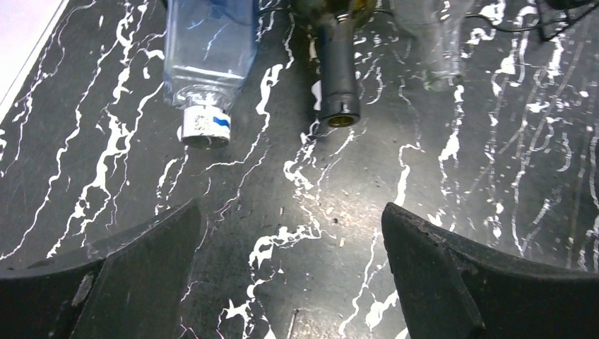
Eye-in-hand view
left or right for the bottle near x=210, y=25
left
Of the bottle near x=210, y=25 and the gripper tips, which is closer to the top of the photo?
the bottle near x=210, y=25
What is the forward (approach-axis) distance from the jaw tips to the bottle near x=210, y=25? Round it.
13 centimetres
